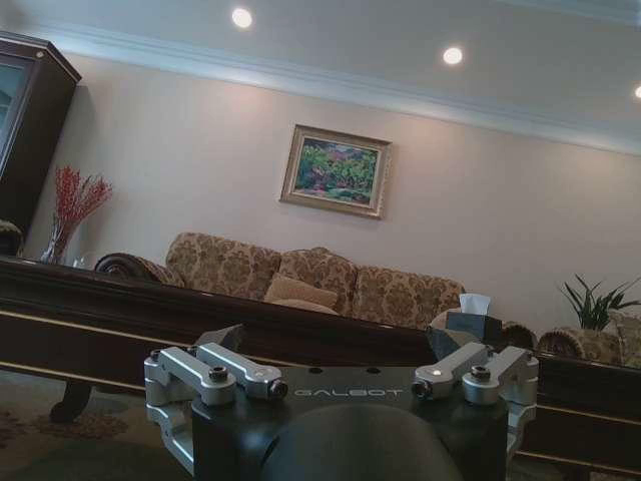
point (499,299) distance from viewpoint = 2.90 m.
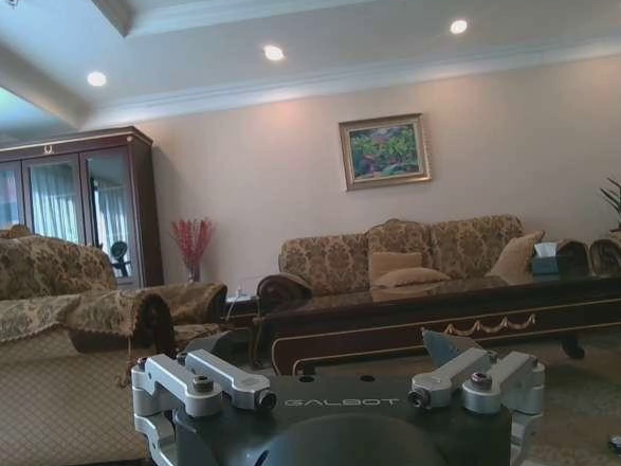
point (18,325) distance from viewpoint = 1.38 m.
